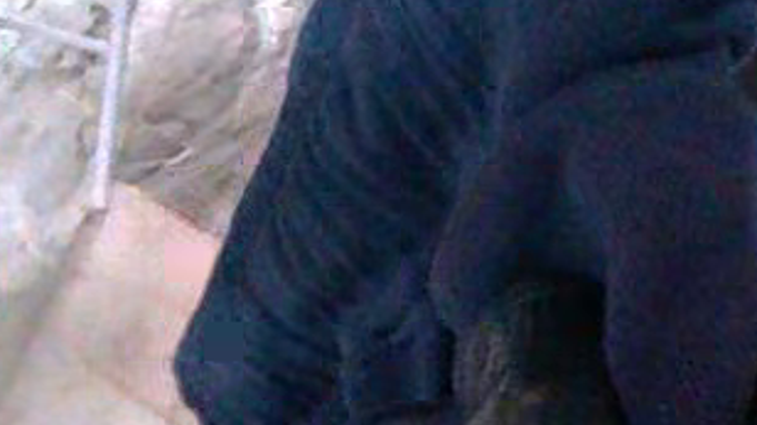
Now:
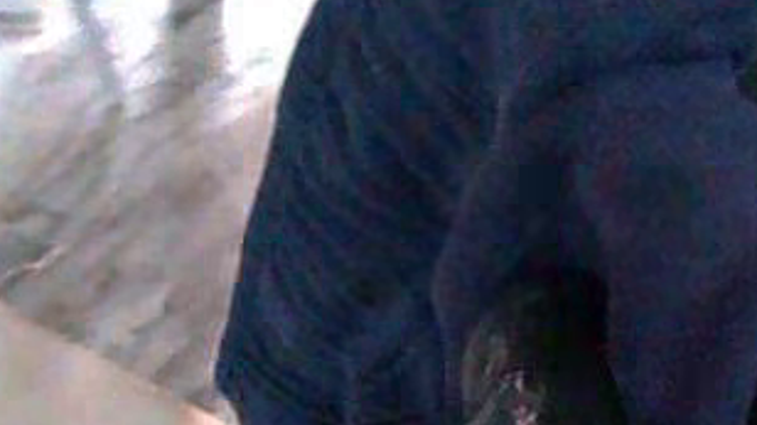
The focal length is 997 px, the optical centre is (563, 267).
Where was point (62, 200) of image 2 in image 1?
[198, 111]
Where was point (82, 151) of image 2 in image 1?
[219, 74]
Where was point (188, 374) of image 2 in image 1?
hidden
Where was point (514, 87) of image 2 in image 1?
on the gripper
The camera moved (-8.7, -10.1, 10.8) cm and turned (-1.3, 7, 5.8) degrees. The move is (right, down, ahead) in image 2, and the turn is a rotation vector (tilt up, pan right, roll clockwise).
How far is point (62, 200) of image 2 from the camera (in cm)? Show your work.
Same point in image 1: (198, 111)
Lens distortion: small
Corrected for the turn = (198, 111) rotated by (1.3, -7, -5.8) degrees = (35, 125)
Shift in y = 125 - 200 = -75 px
Pixels from centre = 125 - 267 = -142 px
Depth = (focal length * move down - pixels from centre * move ahead) / shift = (997 * (-10.1) - (-142) * 10.8) / (-75) = (-10069.7 - (-1533.6)) / (-75) = -8536.1 / (-75) = 113.8 cm
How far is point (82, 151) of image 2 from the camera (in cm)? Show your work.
Same point in image 1: (219, 74)
Lens distortion: small
Corrected for the turn = (219, 74) rotated by (1.3, -7, -5.8) degrees = (54, 84)
Shift in y = 84 - 151 = -67 px
Pixels from centre = 84 - 267 = -183 px
Depth = (focal length * move down - pixels from centre * move ahead) / shift = (997 * (-10.1) - (-183) * 10.8) / (-67) = (-10069.7 - (-1976.4)) / (-67) = -8093.3 / (-67) = 120.8 cm
